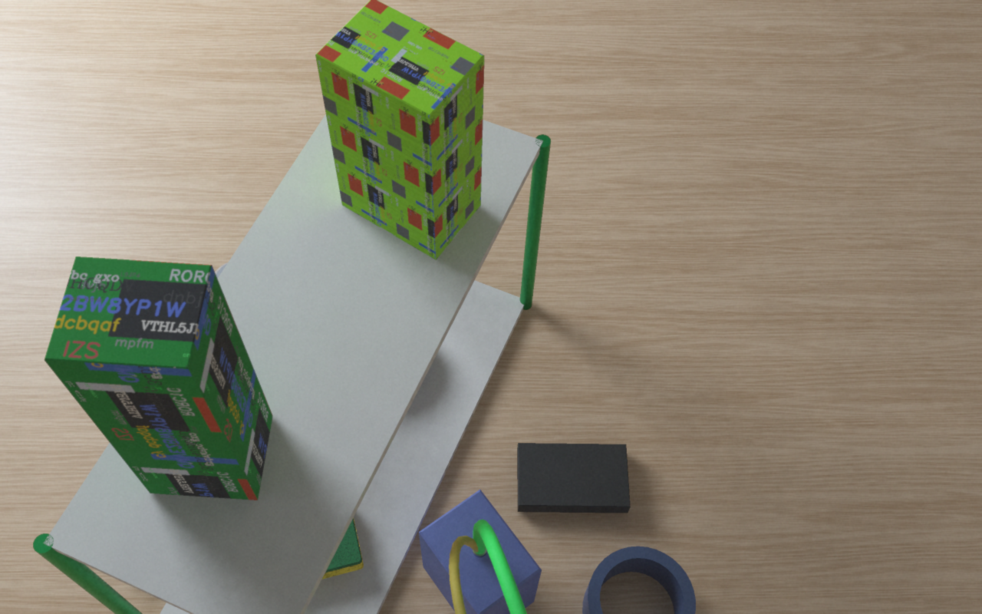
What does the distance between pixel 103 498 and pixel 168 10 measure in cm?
82.1

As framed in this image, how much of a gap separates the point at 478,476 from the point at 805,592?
334 millimetres

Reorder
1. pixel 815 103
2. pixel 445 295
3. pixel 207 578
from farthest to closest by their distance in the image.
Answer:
pixel 815 103 → pixel 445 295 → pixel 207 578

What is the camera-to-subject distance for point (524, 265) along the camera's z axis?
1.057 metres

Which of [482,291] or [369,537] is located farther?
[482,291]

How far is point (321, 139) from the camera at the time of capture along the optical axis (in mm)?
882

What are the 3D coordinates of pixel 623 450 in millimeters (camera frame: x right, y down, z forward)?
(133, 143, 1032)

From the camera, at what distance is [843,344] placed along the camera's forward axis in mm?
1120

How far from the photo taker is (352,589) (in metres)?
0.968

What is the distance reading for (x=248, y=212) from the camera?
3.893 feet

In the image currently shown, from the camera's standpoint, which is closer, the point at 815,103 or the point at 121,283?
the point at 121,283

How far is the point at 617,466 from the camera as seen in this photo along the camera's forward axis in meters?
1.023

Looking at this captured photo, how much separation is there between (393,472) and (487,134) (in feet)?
1.164

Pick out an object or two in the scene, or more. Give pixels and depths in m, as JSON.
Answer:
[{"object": "box", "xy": [404, 125], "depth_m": 0.697}]

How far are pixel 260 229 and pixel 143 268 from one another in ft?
0.884

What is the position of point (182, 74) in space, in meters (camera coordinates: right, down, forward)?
(-0.386, -0.290, 1.286)

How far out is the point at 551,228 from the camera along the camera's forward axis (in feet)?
3.890

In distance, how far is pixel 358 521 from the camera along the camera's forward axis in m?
1.000
